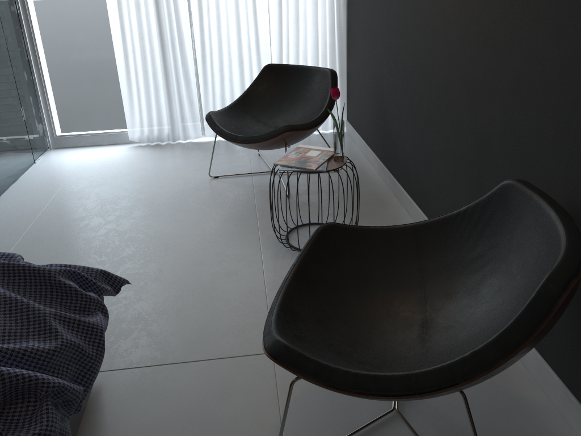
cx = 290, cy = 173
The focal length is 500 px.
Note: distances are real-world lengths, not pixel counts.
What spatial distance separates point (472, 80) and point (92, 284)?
1542 millimetres

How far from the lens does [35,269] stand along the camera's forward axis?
1269mm

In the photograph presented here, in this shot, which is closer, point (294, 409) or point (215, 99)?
point (294, 409)

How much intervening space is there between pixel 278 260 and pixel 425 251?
3.00 feet

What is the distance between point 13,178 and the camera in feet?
11.5

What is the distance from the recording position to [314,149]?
2566 millimetres

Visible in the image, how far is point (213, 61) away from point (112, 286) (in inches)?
111

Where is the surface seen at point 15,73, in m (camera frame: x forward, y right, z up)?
(3.64, -2.00, 0.72)

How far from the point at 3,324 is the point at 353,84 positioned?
128 inches

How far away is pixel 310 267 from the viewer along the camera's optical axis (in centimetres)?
167

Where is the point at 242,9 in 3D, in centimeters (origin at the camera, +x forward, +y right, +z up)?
(394, -38, 128)

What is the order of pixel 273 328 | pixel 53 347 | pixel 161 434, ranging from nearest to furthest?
pixel 53 347, pixel 273 328, pixel 161 434

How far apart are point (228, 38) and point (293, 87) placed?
79 cm

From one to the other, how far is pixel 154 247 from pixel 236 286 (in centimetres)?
59

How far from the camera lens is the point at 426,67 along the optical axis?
243 centimetres

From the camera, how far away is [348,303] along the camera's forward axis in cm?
161

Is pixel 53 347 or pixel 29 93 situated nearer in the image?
pixel 53 347

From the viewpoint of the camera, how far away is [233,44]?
4.03 m

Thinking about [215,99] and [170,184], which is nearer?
[170,184]

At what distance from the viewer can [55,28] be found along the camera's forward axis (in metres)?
3.92

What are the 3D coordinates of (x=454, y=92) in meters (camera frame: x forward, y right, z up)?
(2.14, 0.70, 0.34)

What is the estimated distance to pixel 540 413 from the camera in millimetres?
1544

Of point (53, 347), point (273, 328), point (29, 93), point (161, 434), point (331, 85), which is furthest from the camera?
point (29, 93)
